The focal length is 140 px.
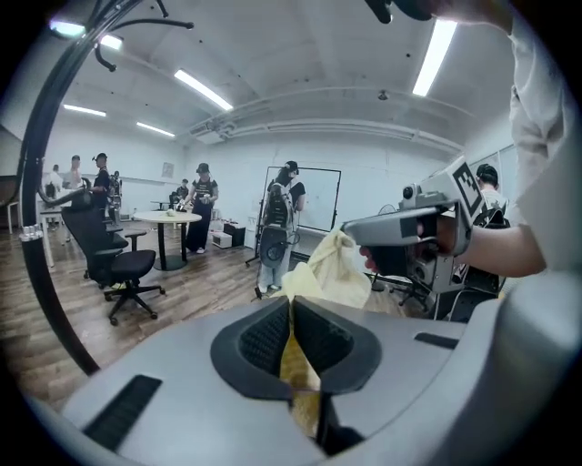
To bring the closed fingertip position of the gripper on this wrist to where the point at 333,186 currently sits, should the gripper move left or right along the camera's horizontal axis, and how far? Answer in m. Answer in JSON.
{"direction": "right", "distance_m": 0.628}

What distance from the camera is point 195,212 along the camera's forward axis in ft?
7.054

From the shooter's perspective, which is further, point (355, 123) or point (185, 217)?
point (355, 123)

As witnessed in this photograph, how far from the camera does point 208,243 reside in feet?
9.557

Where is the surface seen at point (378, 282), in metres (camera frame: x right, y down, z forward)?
(1.683, 1.013, 2.191)

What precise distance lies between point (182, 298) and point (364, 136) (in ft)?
12.978

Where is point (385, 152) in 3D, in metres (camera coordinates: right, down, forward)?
(1.916, -1.511, 2.183)

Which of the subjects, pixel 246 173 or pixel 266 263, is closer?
pixel 266 263

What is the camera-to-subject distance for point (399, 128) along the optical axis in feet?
5.157

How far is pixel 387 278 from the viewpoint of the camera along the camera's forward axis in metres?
2.254

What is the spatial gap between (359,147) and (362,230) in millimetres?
3098

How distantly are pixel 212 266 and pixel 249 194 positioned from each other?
202.6 centimetres

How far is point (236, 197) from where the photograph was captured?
3.499 m

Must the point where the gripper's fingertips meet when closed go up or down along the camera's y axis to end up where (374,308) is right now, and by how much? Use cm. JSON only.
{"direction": "down", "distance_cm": 98.8}

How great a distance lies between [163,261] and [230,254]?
1.234 metres

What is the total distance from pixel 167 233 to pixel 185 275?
7.578 feet

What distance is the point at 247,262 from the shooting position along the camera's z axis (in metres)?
2.206

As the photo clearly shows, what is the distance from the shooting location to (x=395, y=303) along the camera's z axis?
5.066 feet

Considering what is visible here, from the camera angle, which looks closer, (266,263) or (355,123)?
(266,263)

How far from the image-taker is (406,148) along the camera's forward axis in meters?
2.005

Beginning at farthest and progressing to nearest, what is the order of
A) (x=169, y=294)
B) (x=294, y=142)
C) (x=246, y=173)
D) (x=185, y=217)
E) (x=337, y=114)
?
(x=246, y=173)
(x=294, y=142)
(x=337, y=114)
(x=185, y=217)
(x=169, y=294)

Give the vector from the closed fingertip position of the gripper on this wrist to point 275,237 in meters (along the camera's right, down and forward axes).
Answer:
(-0.149, 0.043, 1.410)

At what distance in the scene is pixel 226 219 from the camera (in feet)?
11.698

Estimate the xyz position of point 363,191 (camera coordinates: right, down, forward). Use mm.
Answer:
(1426, -705, 2380)

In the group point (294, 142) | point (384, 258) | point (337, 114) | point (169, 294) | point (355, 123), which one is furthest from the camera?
point (294, 142)

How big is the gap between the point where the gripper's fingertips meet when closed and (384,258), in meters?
0.127

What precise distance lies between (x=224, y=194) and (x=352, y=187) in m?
3.329
